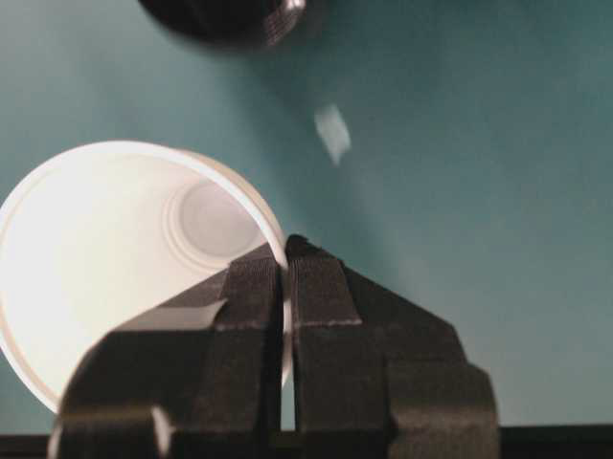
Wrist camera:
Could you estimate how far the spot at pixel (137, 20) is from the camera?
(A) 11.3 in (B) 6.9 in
A
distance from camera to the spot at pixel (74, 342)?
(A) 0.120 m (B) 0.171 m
B
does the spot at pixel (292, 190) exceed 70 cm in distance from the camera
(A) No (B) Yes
A
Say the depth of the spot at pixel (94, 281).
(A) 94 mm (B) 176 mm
B
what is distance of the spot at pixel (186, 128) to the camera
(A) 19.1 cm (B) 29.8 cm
B
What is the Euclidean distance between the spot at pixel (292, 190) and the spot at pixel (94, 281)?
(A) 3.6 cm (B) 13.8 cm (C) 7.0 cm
B
